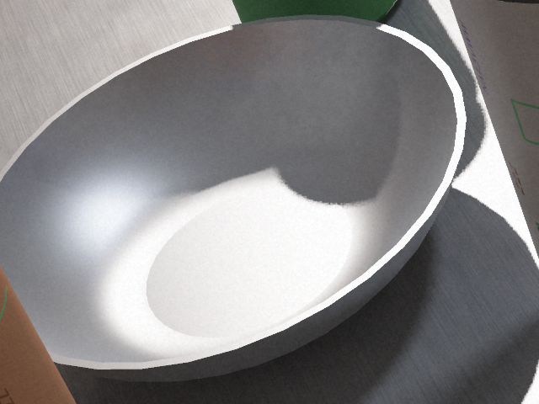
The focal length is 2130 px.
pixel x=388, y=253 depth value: 0.671 m
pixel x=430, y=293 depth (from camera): 0.717 m
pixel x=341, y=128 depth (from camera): 0.782 m
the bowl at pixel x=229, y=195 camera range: 0.789 m
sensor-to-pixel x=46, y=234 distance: 0.776 m
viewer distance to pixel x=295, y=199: 0.774 m
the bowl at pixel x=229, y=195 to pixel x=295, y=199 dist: 0.028 m
